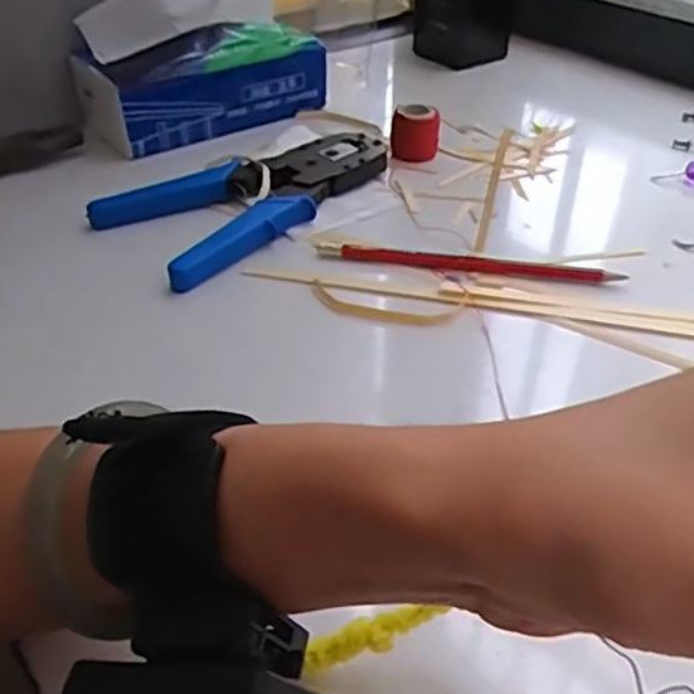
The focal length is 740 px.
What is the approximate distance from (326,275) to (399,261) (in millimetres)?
45

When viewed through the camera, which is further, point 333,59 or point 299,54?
point 333,59

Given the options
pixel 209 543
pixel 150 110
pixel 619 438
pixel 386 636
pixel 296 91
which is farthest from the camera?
pixel 296 91

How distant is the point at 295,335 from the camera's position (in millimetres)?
396

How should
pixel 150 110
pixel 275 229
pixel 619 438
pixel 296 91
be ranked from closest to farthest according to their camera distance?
pixel 619 438, pixel 275 229, pixel 150 110, pixel 296 91

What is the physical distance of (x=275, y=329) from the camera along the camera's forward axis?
0.401 meters

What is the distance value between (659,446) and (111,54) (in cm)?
52.4

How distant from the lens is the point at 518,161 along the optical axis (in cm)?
54.2

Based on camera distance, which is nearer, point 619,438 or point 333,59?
point 619,438

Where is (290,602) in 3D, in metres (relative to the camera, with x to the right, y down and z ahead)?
(-0.014, 0.062, 0.178)

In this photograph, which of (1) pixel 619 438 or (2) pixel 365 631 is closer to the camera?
(1) pixel 619 438

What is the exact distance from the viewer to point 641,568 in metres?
0.123

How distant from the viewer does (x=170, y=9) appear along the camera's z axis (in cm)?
54.3

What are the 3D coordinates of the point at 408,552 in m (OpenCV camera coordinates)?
(0.013, 0.042, 0.149)

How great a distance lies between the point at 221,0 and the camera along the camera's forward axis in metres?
0.566

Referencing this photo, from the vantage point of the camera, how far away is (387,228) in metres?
0.472

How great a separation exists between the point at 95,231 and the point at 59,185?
0.063 metres

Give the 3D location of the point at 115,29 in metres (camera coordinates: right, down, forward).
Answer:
(-0.166, -0.227, 0.542)

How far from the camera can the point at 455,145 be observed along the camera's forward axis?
57.2 centimetres

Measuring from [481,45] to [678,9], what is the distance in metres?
0.173

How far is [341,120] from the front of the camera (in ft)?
2.046

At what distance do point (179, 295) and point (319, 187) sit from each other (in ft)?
0.407

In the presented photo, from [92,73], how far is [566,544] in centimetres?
53.5
